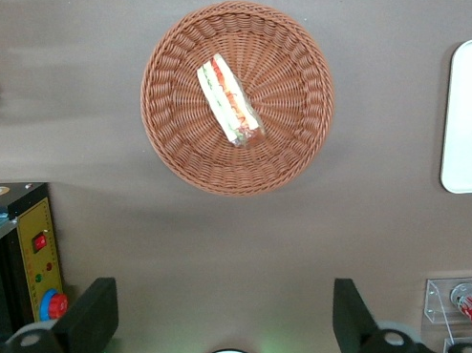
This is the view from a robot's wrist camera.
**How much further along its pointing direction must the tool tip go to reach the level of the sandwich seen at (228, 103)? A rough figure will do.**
Roughly 37 centimetres.

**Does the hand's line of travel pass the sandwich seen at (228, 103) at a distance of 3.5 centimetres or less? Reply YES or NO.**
NO

